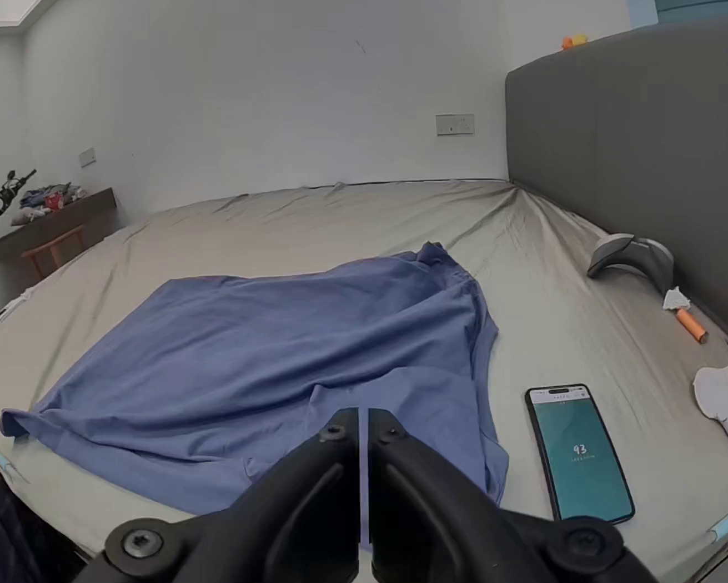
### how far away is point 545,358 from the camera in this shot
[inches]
13.3 in

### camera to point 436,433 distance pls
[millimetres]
262 mm

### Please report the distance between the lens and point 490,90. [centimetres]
114.1 cm

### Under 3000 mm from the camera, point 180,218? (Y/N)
Y

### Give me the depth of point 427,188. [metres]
1.158 m

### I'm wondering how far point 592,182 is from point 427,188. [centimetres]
63.0 cm

